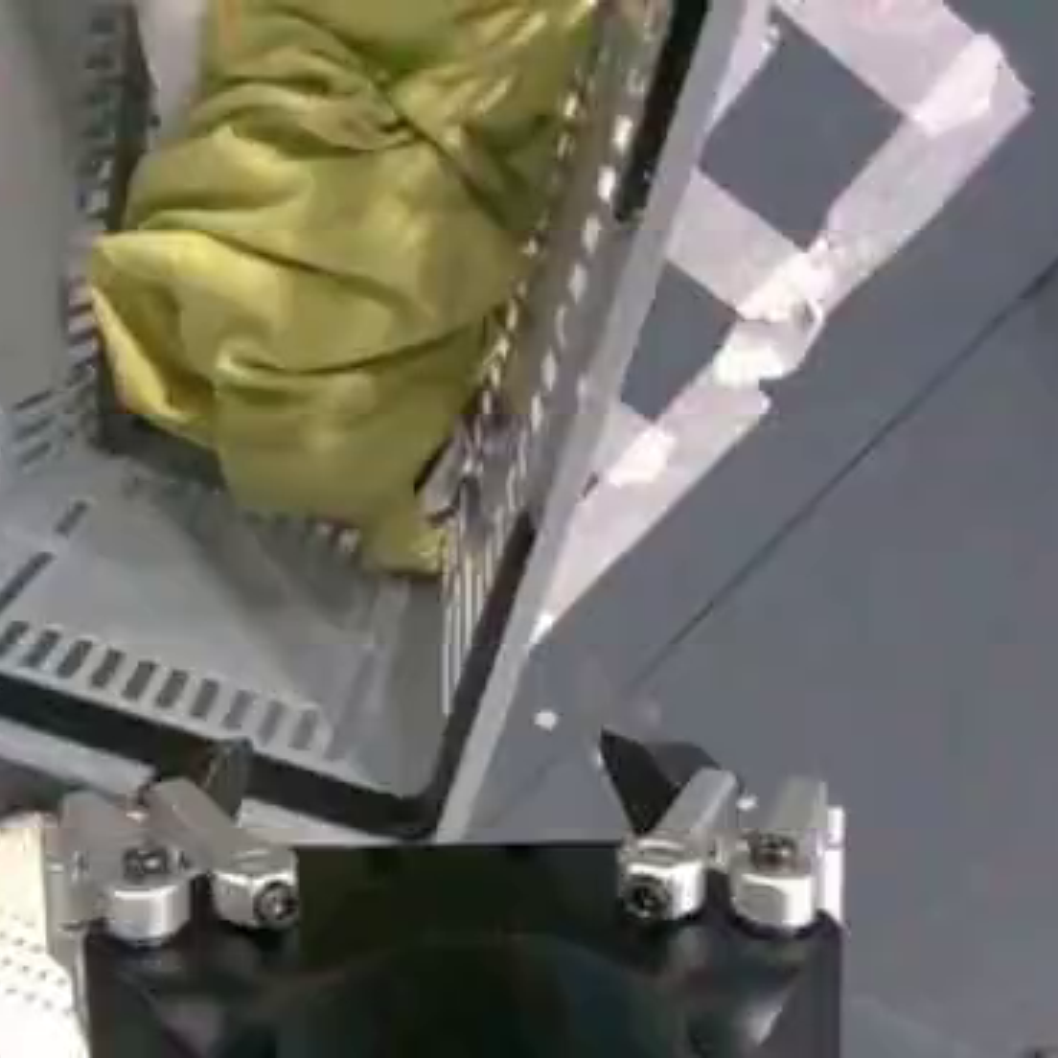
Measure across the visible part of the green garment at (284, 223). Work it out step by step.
Physical size ≈ 18.2 cm
Opposite edges: (134, 178), (516, 294)
Apparent size = √((516 − 134)² + (294 − 178)²) = 399 px
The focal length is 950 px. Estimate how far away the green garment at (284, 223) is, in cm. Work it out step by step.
Depth = focal length × physical size ÷ apparent size = 950 × 18.2 ÷ 399 = 43.3 cm
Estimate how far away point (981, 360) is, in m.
0.492
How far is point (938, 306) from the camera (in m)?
0.483
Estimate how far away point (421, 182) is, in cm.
39.2
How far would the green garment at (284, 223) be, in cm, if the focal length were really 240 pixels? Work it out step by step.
Depth = focal length × physical size ÷ apparent size = 240 × 18.2 ÷ 399 = 10.9 cm
